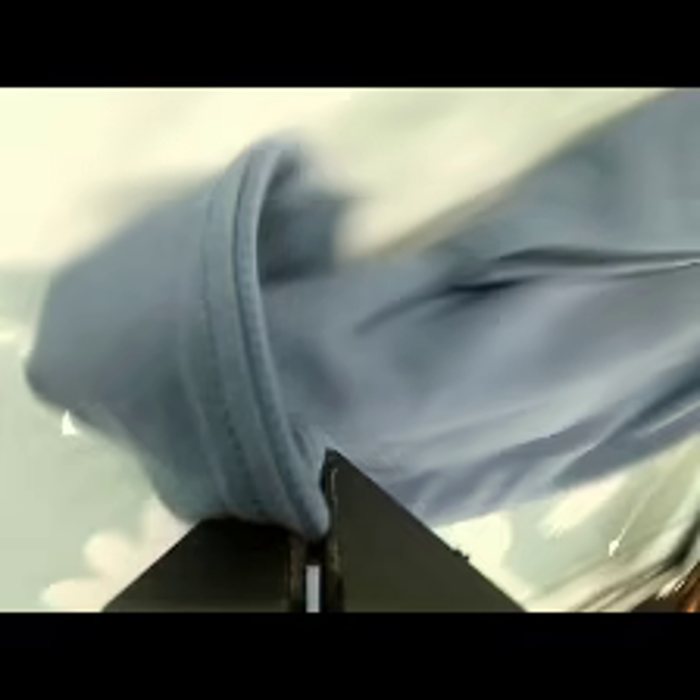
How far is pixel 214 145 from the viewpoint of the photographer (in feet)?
0.599

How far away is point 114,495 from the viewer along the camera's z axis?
0.235 metres

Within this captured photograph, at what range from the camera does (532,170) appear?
0.881 feet

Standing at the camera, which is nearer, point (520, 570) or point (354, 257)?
point (354, 257)

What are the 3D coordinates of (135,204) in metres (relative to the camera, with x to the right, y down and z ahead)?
(-0.046, -0.038, 0.180)

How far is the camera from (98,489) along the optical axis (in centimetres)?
23.0

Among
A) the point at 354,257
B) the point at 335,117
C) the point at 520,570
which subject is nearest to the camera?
the point at 335,117

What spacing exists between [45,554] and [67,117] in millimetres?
137

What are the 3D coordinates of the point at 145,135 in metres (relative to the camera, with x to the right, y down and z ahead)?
(-0.041, -0.051, 0.170)

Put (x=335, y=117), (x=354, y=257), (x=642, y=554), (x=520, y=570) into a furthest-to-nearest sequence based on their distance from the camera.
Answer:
(x=642, y=554) → (x=520, y=570) → (x=354, y=257) → (x=335, y=117)

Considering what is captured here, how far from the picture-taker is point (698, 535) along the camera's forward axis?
71.7cm

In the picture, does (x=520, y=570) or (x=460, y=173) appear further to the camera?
(x=520, y=570)

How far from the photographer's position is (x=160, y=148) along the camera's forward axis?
0.175 meters

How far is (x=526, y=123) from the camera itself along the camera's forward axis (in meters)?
0.250

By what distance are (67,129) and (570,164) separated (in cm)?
19.0

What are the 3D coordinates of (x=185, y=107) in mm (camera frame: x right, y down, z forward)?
(-32, -58, 172)

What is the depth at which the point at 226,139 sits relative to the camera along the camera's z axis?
7.22 inches

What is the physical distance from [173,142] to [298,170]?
0.040 metres

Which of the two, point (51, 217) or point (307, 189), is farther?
point (307, 189)

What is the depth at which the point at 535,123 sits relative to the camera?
25.2 centimetres

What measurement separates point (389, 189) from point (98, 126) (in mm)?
96

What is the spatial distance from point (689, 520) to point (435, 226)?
0.542m

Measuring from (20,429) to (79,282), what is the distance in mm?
48
